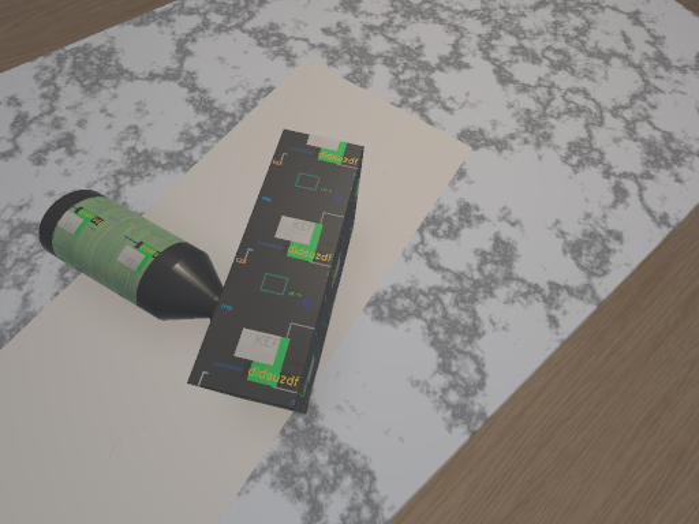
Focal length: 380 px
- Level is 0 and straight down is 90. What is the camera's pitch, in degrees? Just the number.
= 67
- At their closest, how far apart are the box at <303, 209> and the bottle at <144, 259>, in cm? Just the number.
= 1.2
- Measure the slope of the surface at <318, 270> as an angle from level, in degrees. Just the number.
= 0
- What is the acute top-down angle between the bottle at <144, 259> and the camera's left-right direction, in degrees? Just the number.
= 29
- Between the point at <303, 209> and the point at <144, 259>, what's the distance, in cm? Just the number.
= 14.4
